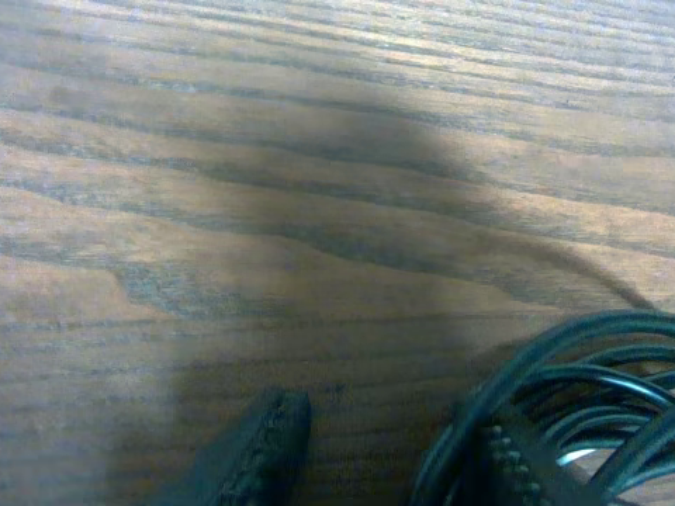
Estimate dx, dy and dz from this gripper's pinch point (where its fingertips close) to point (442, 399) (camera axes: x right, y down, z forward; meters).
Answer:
(0.016, 0.000, 0.009)

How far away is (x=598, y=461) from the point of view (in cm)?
10.1

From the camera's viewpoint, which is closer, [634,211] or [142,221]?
[142,221]

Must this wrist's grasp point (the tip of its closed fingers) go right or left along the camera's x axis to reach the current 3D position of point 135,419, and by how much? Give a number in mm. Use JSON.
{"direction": "left", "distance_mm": 48}

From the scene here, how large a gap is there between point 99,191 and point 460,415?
0.094 meters

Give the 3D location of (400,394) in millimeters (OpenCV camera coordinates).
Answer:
(14, 32, 103)

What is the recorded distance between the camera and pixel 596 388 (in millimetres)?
103

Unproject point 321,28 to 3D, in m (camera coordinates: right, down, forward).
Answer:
(-0.005, -0.067, 0.137)

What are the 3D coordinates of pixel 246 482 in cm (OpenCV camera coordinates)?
(-1.2, 3.0, 6.0)

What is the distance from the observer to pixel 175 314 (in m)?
0.103

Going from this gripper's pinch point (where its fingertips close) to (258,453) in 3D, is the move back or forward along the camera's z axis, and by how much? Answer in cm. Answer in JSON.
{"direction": "back", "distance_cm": 2.7}

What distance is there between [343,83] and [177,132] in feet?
0.156

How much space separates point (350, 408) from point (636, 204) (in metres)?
0.106

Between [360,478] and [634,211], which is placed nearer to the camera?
[360,478]

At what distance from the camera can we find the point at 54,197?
0.357ft

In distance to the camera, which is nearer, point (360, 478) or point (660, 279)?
point (360, 478)

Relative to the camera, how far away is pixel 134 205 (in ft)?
0.362

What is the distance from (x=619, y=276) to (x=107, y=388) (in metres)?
0.130

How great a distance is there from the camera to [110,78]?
4.79 inches

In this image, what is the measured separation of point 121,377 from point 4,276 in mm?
33

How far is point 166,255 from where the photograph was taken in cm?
10.7

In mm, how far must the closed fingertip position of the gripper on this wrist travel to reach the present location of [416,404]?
13

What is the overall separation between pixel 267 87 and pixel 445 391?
0.092m

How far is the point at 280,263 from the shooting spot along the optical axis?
11.0cm

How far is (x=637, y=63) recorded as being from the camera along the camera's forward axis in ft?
0.502
